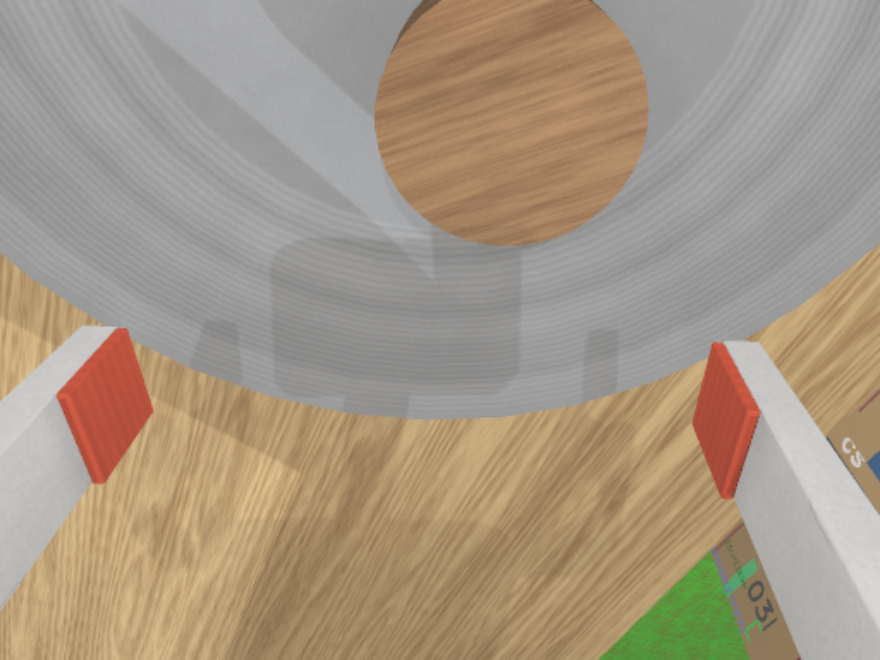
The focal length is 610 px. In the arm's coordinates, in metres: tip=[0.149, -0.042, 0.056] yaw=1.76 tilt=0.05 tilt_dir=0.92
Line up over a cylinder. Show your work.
Cylinder: at (511, 107)
Spot straight below the gripper: (440, 181)
Gap right in the picture ≈ 0.016 m
Gap up in the picture ≈ 0.029 m
Picture right, in the arm's axes = (cos(yaw), sin(yaw)) = (cos(1.76), sin(1.76)) = (-0.188, 0.982)
Picture up, in the arm's axes = (-sin(yaw), cos(yaw)) = (-0.982, -0.188)
Move = gap right * picture right + gap up * picture up = 0.016 * (-0.188, 0.982) + 0.029 * (-0.982, -0.188) = (-0.031, 0.010) m
Target = tip + move = (0.149, -0.042) + (-0.031, 0.010) = (0.118, -0.032) m
Length of the move = sqrt((-0.031)^2 + 0.010^2) = 0.033 m
Lined up already (within 0.02 m)? 0.033 >= 0.02, so no
